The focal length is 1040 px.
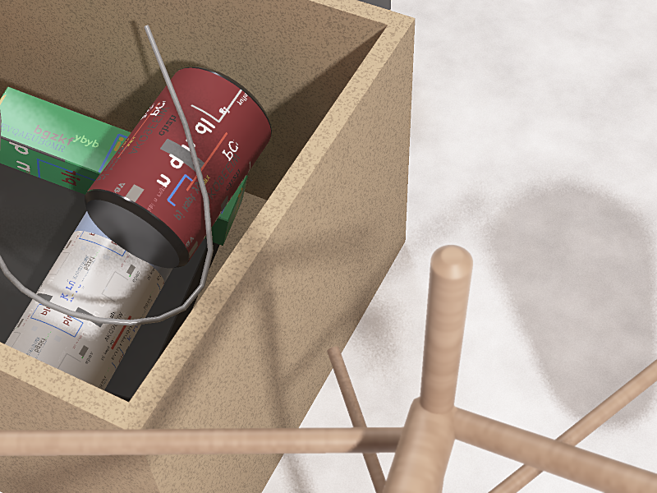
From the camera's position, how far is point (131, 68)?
0.77 meters

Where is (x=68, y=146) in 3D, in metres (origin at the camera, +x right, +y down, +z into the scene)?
(-0.185, -0.071, 0.736)

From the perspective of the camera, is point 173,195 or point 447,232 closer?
point 173,195

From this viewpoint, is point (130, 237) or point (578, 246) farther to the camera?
point (578, 246)

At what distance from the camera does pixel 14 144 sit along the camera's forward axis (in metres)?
0.73

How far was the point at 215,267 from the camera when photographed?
2.547 feet

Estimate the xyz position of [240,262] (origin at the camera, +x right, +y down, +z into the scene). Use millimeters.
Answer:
(-43, 8, 510)

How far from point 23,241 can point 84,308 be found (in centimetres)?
14.6

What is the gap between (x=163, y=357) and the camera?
1.573 feet

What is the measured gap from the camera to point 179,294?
2.406 feet

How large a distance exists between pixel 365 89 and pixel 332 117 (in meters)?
0.03

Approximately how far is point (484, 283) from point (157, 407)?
0.36 meters

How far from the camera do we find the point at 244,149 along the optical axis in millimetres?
642

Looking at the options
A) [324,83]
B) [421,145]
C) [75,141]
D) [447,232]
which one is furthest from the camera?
[421,145]

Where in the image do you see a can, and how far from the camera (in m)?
[163,172], 0.608 m

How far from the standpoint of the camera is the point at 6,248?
76.3 centimetres

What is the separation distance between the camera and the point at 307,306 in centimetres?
61.9

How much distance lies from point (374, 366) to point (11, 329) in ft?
0.83
